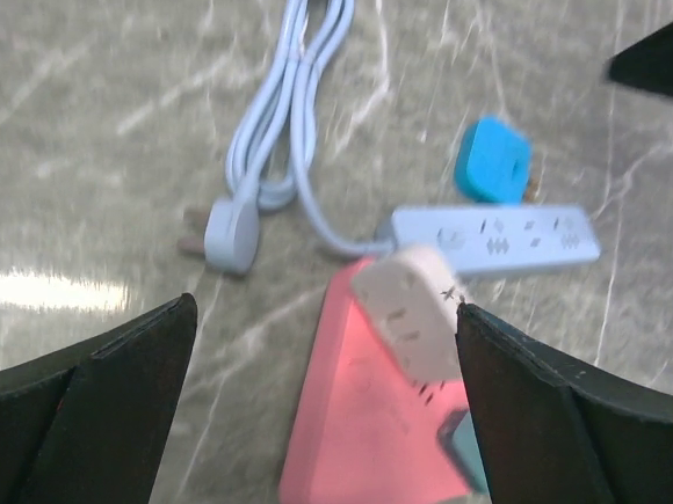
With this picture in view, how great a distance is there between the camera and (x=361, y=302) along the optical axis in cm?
22.8

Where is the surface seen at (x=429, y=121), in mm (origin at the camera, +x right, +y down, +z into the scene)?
(68, -96, 331)

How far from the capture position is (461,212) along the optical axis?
0.947ft

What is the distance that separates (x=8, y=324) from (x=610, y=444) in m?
0.232

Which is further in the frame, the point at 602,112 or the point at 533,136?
the point at 602,112

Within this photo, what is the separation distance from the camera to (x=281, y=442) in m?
0.240

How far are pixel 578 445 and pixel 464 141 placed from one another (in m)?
0.293

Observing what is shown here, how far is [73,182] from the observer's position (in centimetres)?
22.6

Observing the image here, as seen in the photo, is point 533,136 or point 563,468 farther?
point 533,136

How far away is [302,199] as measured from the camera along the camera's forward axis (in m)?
0.237

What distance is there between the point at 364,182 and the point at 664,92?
166mm

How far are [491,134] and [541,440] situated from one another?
28.5 centimetres

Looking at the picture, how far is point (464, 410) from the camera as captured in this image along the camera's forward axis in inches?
9.72

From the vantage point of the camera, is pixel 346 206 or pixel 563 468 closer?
pixel 563 468

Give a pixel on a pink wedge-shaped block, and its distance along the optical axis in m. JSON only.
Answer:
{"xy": [374, 429], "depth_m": 0.222}

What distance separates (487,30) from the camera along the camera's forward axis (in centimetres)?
38.0

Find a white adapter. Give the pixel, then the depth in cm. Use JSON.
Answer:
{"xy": [409, 312], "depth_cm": 20.7}

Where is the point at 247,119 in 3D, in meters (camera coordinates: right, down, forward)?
(-0.049, -0.073, 0.251)

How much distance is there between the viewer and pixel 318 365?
231mm
